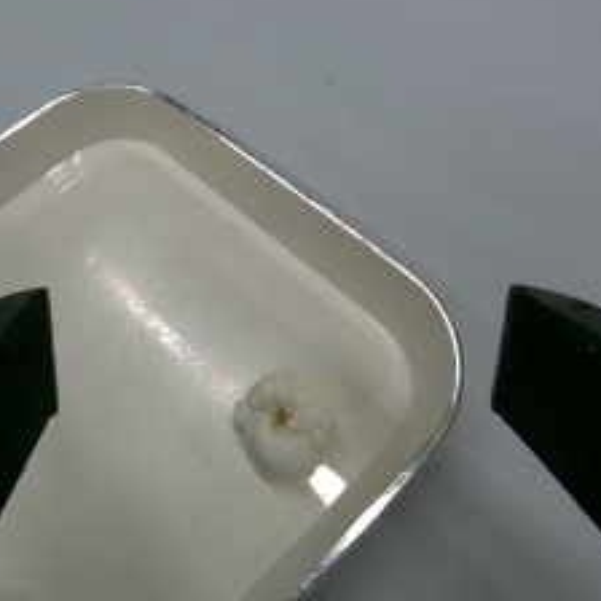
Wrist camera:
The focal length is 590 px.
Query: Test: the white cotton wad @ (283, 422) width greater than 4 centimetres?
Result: No.
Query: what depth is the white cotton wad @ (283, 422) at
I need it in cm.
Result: 13.0
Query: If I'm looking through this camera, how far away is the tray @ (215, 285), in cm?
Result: 16.3
